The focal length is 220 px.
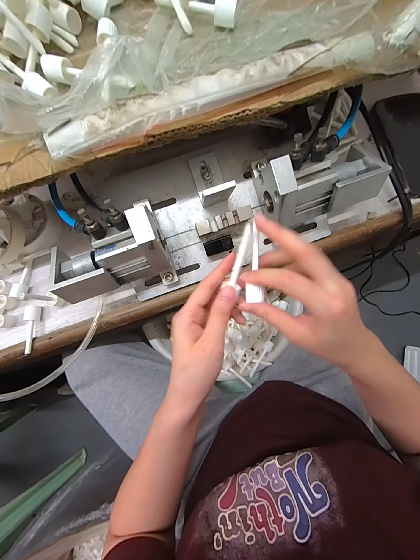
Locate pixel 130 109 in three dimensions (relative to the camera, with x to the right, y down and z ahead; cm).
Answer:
(-6.9, -14.8, 19.2)

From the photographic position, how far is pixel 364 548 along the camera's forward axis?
16.3cm

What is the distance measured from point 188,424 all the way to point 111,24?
1.248ft

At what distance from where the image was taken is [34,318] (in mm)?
311

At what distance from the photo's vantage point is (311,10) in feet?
0.705

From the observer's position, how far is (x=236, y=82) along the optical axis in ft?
0.624

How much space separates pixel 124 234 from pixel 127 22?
0.702 ft

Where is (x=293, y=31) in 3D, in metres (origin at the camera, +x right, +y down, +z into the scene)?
(0.082, -0.244, 0.216)

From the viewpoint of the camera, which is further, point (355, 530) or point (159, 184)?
point (159, 184)

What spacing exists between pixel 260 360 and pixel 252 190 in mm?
329

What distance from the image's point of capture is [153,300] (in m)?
0.305

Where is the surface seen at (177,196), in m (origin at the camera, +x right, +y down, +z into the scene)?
(-0.042, -0.108, 0.286)

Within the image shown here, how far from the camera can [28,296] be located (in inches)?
10.63

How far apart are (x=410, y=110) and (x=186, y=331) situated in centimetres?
59.5

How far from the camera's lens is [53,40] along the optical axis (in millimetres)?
215

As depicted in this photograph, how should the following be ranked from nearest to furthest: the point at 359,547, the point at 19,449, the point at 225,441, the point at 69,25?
the point at 359,547 < the point at 69,25 < the point at 225,441 < the point at 19,449

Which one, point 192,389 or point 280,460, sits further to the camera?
point 280,460

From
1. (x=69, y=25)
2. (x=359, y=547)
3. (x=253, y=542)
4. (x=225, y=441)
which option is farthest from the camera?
(x=225, y=441)

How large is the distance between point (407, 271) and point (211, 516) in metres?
1.289

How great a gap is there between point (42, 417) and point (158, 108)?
4.221 feet

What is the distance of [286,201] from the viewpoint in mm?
236

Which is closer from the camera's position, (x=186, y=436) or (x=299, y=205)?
(x=186, y=436)

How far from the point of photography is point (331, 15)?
21.3 cm
